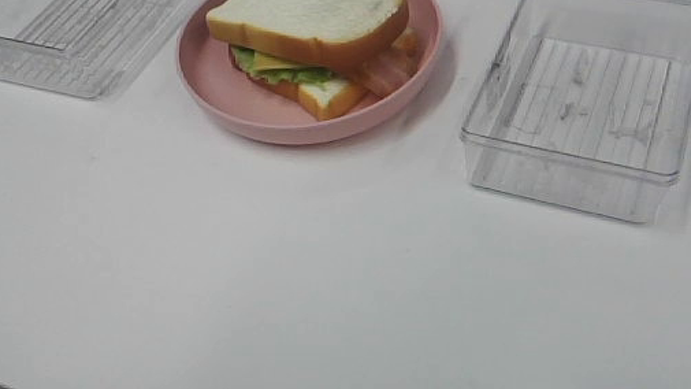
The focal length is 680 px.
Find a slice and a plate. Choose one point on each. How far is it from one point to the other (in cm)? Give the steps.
Slice: at (331, 25), depth: about 48.0 cm
Plate: at (249, 110), depth: about 51.4 cm
Gap across the image: about 8.1 cm
Depth gap = 51.4 - 48.0 = 3.4 cm
Total distance = sqrt(gap across the image^2 + depth gap^2) = sqrt(8.1^2 + 3.4^2) = 8.8 cm
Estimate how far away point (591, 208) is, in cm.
44.4
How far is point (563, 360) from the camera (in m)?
0.39
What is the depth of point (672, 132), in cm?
48.3
